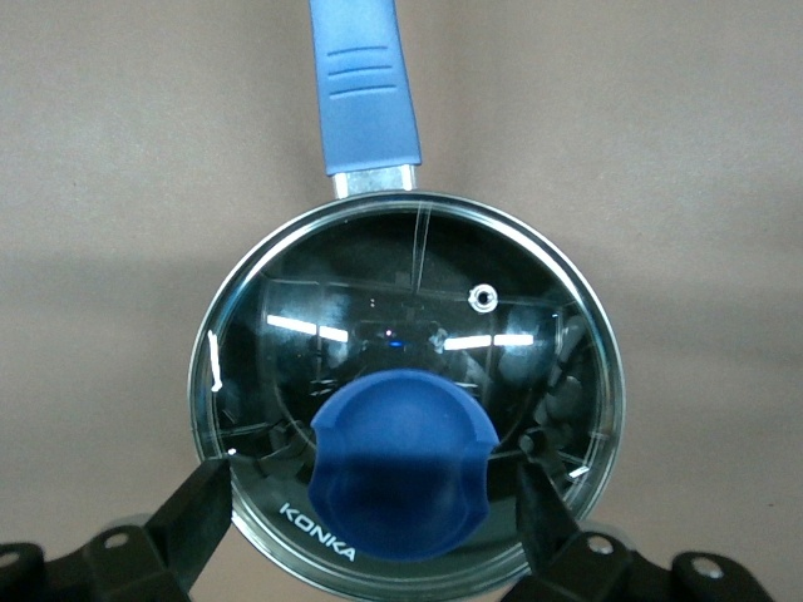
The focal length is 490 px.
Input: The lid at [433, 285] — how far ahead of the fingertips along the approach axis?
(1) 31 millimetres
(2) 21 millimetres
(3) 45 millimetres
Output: 1
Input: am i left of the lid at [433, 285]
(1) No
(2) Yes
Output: 2
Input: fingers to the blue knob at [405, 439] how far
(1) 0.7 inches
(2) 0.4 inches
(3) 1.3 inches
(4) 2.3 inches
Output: 3
